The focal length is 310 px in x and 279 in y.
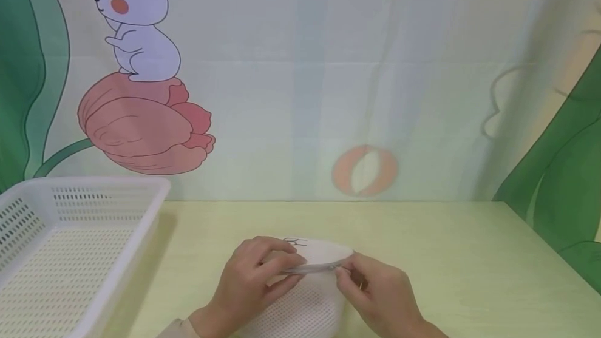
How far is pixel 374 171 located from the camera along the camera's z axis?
0.68m

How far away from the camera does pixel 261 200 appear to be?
699 mm

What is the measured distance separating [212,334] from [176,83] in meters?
0.43

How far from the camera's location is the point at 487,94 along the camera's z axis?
57.8 cm

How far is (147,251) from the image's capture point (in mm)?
559

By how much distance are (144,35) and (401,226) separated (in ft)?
1.99

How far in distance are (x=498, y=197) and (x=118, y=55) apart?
83.9cm

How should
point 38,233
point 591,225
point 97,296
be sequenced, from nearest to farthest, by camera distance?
point 97,296 < point 591,225 < point 38,233

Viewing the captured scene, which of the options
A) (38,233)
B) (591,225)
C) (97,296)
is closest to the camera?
(97,296)

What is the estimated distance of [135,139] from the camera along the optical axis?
60.2 centimetres

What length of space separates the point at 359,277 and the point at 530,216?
50.1 cm

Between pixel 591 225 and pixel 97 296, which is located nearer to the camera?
pixel 97 296

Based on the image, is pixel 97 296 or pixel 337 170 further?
pixel 337 170

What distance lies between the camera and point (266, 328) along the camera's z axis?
40.1 centimetres

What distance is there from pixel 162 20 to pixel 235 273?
0.43 m

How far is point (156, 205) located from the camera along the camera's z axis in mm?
518

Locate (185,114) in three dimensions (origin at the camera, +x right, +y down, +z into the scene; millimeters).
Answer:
(-210, -111, 573)

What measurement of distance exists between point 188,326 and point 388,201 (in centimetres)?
52.1

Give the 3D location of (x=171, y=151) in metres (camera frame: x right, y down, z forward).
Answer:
(-0.255, -0.038, 0.622)

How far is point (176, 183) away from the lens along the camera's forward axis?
0.68 metres

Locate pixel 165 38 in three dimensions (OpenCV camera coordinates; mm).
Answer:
(-214, -231, 496)

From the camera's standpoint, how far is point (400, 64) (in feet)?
1.81

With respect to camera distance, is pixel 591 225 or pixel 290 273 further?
pixel 591 225
